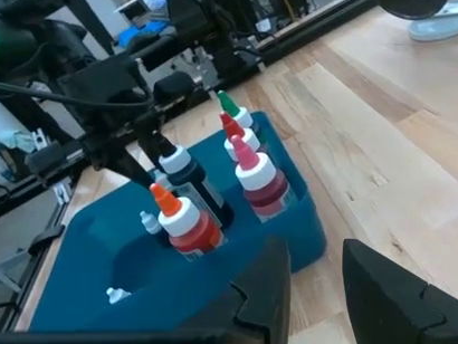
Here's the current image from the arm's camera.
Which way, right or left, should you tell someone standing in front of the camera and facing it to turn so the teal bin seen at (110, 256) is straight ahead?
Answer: right
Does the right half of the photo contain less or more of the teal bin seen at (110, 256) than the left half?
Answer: less
